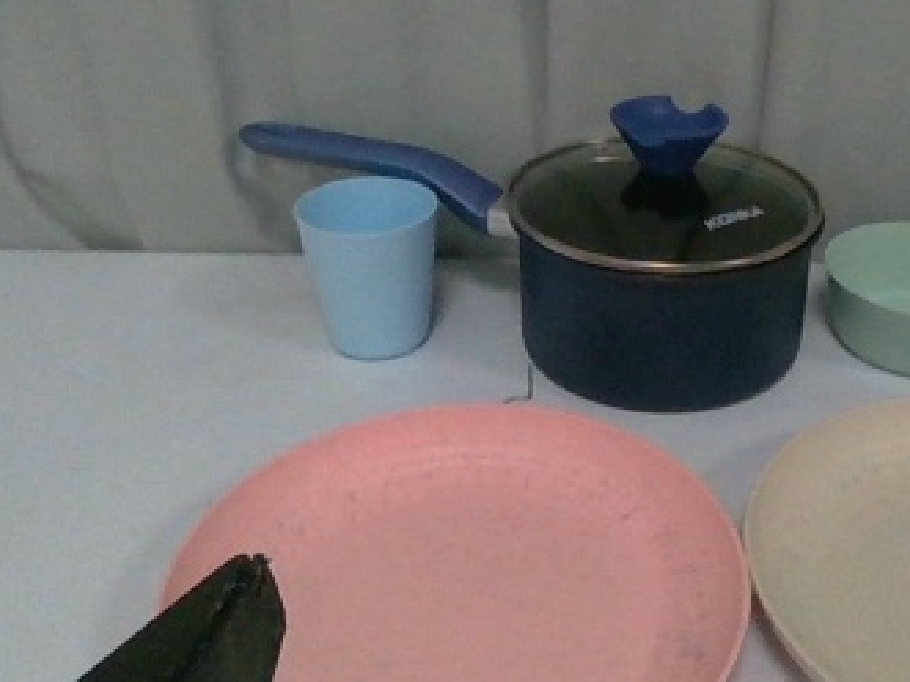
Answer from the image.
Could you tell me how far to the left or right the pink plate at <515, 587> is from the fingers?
Left by 45 millimetres.
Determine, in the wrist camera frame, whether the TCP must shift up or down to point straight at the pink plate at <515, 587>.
Down.
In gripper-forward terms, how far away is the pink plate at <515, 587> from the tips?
268 millimetres.
